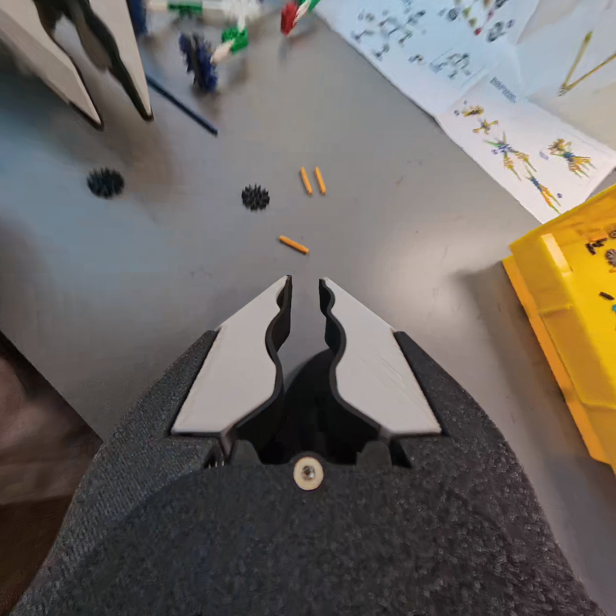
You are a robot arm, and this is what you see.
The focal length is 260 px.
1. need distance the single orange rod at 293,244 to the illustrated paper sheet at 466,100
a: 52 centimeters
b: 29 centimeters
b
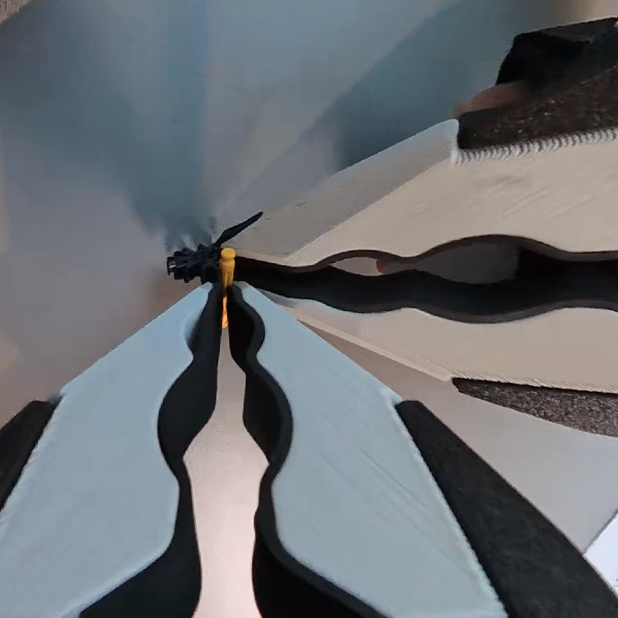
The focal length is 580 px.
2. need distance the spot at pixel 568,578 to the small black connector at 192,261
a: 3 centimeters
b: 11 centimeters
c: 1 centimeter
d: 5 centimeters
b
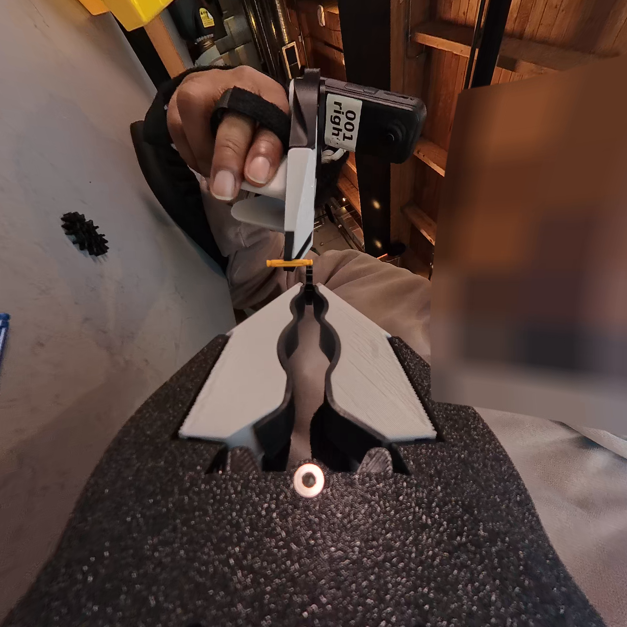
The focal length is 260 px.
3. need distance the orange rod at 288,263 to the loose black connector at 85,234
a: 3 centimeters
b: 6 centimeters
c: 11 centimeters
c
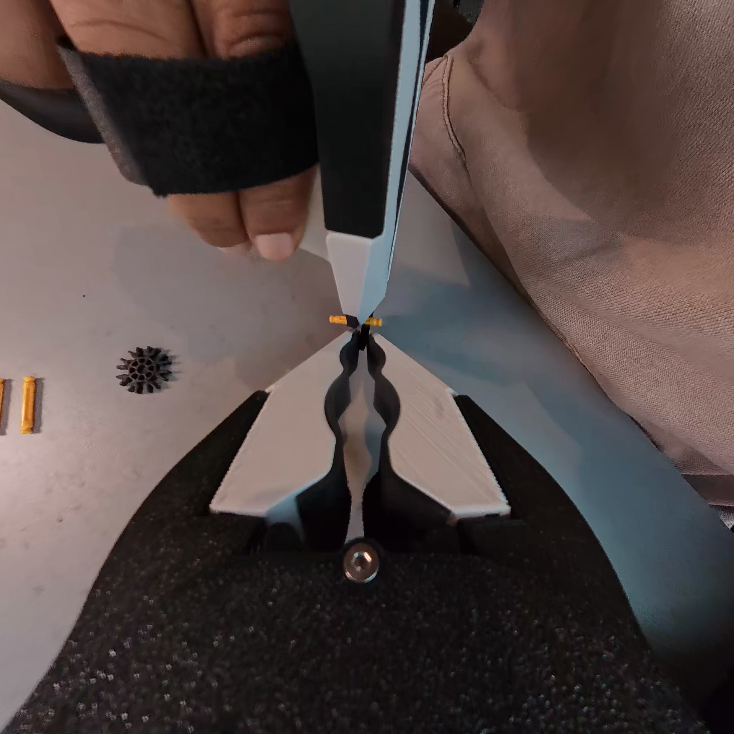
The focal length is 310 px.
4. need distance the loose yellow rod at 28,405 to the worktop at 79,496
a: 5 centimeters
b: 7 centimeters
a
